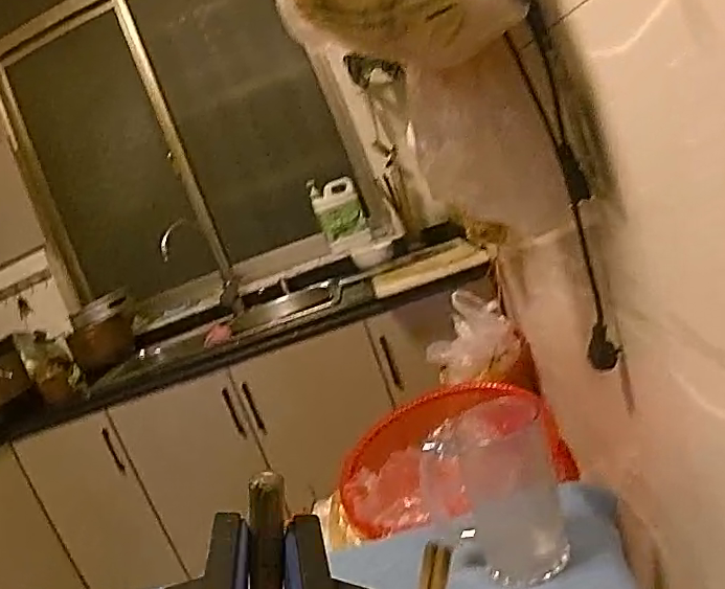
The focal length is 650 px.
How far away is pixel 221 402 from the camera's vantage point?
5.290 feet

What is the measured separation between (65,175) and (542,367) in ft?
5.82

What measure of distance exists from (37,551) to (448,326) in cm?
131.1

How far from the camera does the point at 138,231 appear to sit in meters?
2.19

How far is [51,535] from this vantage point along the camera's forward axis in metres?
1.68

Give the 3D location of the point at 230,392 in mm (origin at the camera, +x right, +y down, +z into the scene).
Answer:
(-335, 251, 1609)

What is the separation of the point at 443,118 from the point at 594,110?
0.21 m

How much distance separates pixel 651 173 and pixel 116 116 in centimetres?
203.1

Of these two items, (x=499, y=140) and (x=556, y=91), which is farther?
(x=499, y=140)

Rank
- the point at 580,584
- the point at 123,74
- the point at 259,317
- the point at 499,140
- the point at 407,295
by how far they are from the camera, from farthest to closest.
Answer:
1. the point at 123,74
2. the point at 259,317
3. the point at 407,295
4. the point at 499,140
5. the point at 580,584

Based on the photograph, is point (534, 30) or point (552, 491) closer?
point (552, 491)

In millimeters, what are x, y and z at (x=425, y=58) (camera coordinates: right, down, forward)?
(69, -239, 621)

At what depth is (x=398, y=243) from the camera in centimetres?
196.8

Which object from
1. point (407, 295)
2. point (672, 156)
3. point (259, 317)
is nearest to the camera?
point (672, 156)

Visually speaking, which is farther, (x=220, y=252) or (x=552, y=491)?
(x=220, y=252)

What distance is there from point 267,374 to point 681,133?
4.312 ft

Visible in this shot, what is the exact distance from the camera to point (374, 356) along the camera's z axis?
1.58 meters

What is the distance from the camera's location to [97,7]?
2.03 metres

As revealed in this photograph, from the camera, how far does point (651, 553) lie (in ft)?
2.49

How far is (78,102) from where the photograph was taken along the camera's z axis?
2097 millimetres

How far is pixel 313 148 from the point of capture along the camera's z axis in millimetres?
2156

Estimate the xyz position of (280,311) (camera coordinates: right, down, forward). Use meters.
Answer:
(-0.227, 0.047, 1.789)

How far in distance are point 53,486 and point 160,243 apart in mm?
934
